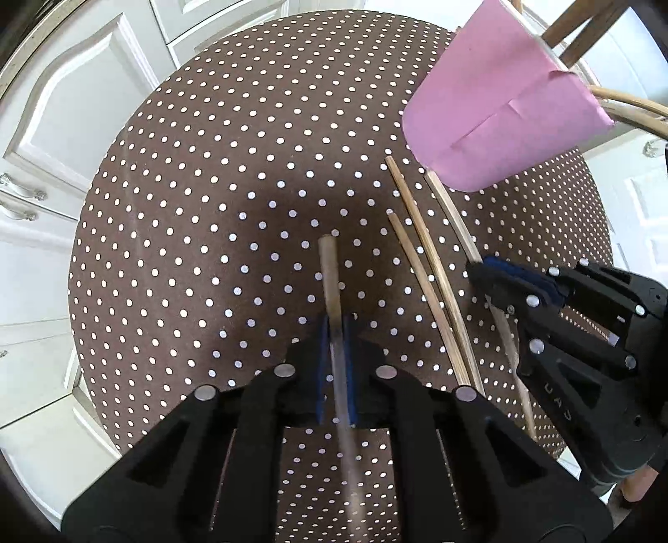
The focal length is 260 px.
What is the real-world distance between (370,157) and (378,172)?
0.034 feet

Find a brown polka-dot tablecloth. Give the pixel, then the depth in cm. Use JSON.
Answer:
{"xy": [208, 188], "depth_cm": 12.7}

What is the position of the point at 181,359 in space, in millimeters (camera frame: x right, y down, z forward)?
(-85, 55, 115)

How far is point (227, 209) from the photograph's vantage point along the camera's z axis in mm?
128

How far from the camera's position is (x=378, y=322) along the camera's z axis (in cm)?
13.7

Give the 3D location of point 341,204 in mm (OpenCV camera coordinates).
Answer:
(3, -30, 139)

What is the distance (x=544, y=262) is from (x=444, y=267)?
0.113 m

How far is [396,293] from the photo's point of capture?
14.1 cm

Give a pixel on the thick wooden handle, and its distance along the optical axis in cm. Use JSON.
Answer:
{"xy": [329, 275], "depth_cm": 12.7}

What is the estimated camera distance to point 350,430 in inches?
4.69

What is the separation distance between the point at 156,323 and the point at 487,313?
0.205 meters

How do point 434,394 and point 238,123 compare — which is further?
point 238,123

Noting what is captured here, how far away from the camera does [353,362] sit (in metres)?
0.083

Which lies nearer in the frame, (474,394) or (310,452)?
(474,394)

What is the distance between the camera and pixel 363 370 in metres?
0.079

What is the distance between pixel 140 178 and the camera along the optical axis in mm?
119

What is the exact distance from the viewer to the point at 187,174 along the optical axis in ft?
0.411

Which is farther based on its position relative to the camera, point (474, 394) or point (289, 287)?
point (289, 287)

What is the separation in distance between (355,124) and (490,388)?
20.3cm
